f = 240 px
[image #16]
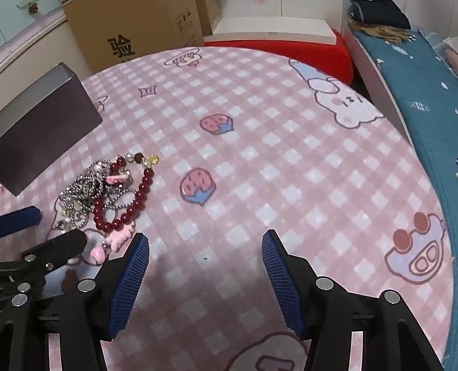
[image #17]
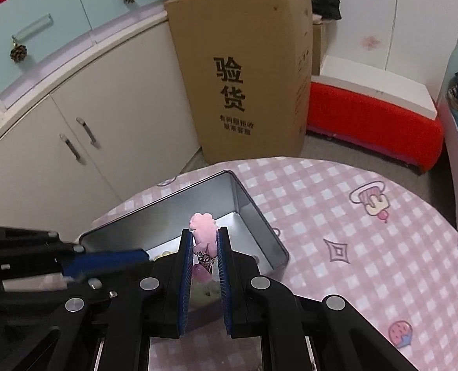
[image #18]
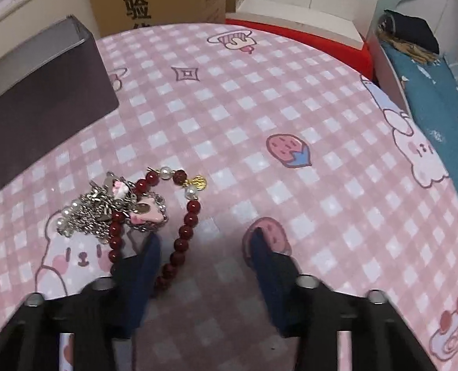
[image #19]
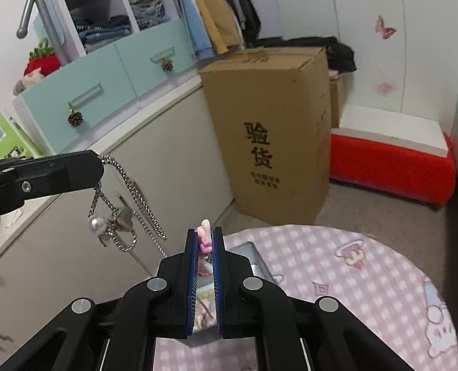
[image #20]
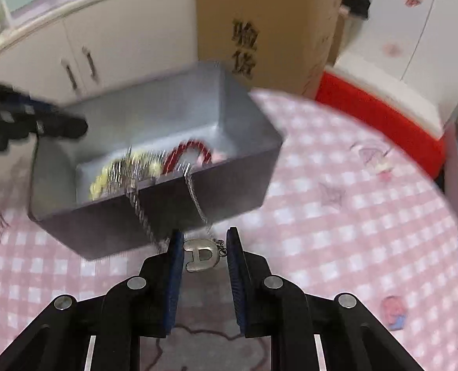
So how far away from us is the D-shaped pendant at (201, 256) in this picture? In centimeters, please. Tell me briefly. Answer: Somewhere near 12.8cm.
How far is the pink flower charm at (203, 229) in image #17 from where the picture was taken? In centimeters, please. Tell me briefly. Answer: It's roughly 13.3cm from the lens.
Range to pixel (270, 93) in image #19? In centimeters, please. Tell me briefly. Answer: Approximately 78.1cm.
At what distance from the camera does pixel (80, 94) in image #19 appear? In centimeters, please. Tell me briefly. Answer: 64.1cm from the camera.
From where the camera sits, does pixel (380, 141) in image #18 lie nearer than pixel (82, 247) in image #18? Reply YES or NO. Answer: NO
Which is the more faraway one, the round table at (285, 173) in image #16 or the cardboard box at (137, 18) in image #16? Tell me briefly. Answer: The cardboard box is the more distant one.
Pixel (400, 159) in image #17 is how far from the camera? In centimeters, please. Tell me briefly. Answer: I'd say 105.4cm.
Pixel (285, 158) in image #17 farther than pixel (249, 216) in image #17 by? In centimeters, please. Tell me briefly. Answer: It's 8.0cm farther away.
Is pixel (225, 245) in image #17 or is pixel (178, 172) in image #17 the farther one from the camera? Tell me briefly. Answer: Pixel (178, 172) in image #17 is further away.
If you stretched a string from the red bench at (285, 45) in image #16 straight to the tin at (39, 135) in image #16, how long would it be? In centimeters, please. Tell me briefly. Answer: Roughly 115.6cm.
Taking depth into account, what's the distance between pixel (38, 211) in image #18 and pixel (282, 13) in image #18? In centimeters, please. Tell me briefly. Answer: 128.5cm or so.
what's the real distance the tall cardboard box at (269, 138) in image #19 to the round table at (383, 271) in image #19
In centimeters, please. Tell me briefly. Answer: That's roughly 71.4cm.
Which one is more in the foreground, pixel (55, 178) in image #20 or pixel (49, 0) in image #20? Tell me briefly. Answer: Closer: pixel (55, 178) in image #20
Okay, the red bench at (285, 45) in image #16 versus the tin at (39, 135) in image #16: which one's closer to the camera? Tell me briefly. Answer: The tin is in front.
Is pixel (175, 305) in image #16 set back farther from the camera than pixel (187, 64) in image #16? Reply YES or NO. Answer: NO
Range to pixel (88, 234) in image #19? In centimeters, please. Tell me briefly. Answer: I'd estimate 68.1cm.
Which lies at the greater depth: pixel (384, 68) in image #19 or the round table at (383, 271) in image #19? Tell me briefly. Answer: The farther one is pixel (384, 68) in image #19.
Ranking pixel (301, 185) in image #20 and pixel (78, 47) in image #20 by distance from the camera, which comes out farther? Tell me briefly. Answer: Probably pixel (78, 47) in image #20.
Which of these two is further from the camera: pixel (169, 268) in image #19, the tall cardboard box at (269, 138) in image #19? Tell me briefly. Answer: That would be the tall cardboard box at (269, 138) in image #19.
